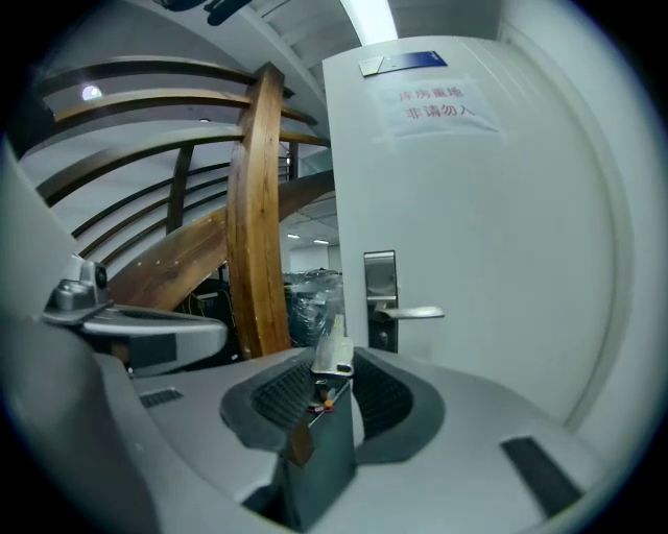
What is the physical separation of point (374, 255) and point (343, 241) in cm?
8.0

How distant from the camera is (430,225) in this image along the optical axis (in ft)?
0.965

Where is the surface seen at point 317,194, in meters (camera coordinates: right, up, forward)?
(-0.139, 0.579, 1.183)

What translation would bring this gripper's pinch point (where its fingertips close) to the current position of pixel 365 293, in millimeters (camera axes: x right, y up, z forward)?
(77, -8, 249)

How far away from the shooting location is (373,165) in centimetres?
33.2

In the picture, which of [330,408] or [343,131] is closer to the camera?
[343,131]

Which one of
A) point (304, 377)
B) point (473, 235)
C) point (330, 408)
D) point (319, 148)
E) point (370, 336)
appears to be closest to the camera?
point (304, 377)

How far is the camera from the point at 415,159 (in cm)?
29.3

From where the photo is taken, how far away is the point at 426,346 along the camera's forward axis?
304mm

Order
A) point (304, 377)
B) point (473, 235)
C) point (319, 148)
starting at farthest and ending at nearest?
point (319, 148) → point (473, 235) → point (304, 377)

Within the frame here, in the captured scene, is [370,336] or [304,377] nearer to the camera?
[304,377]

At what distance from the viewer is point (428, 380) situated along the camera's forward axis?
0.178 ft

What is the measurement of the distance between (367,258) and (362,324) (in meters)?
0.159

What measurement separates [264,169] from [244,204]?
178mm

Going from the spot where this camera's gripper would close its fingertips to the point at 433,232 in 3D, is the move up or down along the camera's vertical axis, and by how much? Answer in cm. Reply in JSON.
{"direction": "up", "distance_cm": 12.6}

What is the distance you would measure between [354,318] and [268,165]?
0.639 metres

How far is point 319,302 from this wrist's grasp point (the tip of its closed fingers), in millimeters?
964

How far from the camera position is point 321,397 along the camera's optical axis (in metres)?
1.004

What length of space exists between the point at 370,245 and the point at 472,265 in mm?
223

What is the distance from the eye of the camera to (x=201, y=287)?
0.772m

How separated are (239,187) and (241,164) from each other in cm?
9.8

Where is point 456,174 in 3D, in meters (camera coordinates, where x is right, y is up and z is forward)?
(0.261, 0.200, 0.261)

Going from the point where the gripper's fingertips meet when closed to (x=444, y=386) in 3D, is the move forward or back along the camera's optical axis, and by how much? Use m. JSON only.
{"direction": "back", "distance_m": 0.060}

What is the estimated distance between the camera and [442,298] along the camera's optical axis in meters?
0.290

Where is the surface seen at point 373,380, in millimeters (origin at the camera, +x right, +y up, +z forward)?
(21, -63, 76)

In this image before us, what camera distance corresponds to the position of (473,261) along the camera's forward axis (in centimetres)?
26.2

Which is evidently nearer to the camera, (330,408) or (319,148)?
(330,408)
